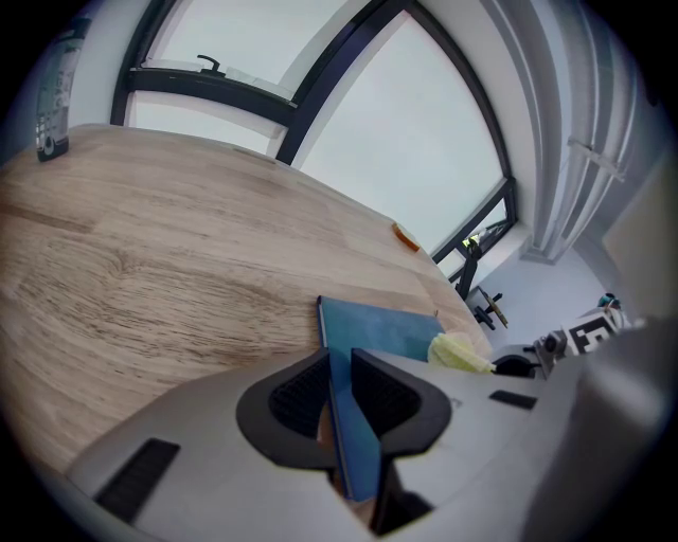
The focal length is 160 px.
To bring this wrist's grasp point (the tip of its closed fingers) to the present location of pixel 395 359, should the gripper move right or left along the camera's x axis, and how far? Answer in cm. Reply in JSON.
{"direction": "right", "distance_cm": 2.9}

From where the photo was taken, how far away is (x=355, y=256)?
240 mm

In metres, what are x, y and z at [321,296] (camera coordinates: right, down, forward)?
(-0.014, 0.023, 0.138)

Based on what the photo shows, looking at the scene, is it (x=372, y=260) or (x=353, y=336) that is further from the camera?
(x=372, y=260)

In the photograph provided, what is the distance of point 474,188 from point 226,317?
177.5 centimetres

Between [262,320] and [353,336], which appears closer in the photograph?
[262,320]

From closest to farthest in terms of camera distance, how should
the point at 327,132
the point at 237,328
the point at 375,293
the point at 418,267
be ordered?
the point at 237,328 → the point at 375,293 → the point at 418,267 → the point at 327,132

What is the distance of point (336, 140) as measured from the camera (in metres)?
0.68

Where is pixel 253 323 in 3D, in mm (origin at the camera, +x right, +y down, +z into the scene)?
(-57, 36, 99)

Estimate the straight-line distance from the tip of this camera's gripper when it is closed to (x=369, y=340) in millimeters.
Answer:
32

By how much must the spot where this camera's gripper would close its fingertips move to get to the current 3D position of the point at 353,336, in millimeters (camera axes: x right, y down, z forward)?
(6, 4, 22)

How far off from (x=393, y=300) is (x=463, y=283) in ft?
4.89

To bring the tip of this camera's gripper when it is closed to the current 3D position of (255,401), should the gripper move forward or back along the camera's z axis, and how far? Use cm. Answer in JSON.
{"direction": "back", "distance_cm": 6.2}

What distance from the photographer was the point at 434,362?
0.14m

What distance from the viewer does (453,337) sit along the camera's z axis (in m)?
0.14

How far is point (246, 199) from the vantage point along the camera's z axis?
190 millimetres

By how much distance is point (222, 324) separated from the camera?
0.283 feet

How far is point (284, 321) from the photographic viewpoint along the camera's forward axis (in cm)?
11.2

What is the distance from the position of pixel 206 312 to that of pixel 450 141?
1381 mm

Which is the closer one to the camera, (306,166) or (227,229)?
(227,229)

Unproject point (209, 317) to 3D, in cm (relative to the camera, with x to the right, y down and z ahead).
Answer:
(-8.1, 3.0, 8.4)

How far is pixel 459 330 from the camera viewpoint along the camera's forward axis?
28.3 cm

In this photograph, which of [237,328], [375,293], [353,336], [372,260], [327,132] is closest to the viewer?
[237,328]

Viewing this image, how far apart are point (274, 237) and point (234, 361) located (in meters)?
0.13

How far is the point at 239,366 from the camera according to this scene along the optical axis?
0.08m

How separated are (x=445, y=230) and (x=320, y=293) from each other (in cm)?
168.4

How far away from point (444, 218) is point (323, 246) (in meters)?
1.50
